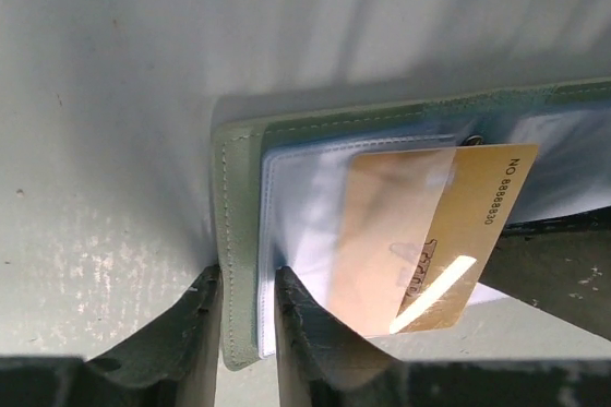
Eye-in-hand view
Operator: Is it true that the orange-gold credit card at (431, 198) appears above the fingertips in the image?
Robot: Yes.
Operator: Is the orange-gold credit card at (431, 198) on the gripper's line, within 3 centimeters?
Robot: No.
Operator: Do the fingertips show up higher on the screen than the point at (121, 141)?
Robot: No.
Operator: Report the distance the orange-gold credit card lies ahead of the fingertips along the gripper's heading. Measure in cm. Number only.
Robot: 1.4
